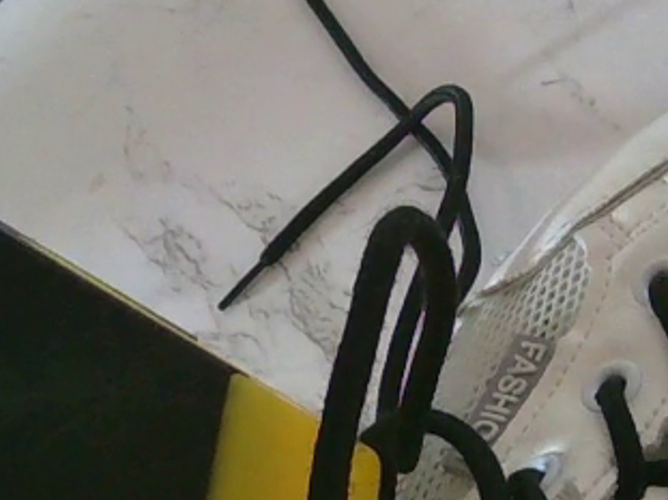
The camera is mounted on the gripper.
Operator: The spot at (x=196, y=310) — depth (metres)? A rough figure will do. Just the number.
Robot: 0.23
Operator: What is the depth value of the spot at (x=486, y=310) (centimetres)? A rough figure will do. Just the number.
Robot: 14
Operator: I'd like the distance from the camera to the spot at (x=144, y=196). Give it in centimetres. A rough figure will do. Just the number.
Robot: 26
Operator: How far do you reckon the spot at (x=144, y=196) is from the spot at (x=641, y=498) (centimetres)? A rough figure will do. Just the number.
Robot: 18
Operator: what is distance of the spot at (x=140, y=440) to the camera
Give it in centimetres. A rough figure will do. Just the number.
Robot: 9
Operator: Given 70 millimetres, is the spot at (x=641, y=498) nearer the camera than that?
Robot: no
